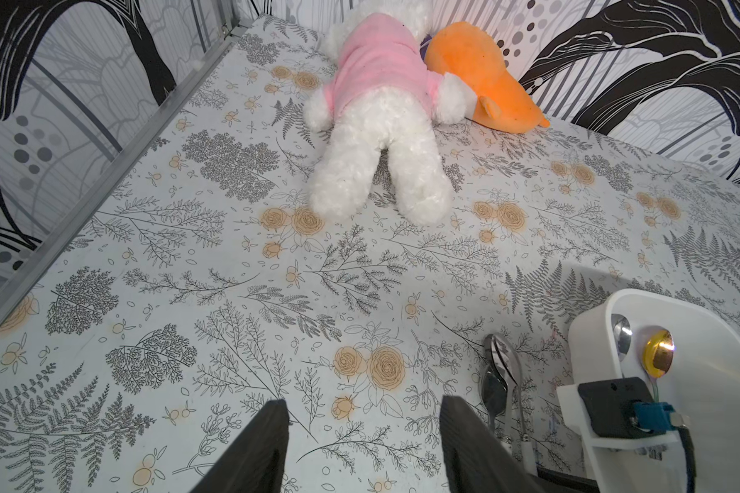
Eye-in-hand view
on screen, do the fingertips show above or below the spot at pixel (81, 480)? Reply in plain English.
In the shot, the fingertips are above the spot at pixel (81, 480).
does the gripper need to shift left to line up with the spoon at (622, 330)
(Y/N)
N.
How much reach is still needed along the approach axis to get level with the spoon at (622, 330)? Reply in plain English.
Along where the gripper points, the separation between its tips and the spoon at (622, 330) is 183 millimeters.
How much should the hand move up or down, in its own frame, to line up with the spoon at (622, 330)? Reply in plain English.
In the gripper's frame, the vertical correction needed to align with the spoon at (622, 330) is 132 millimeters down.
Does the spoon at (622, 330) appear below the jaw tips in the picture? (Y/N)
N.
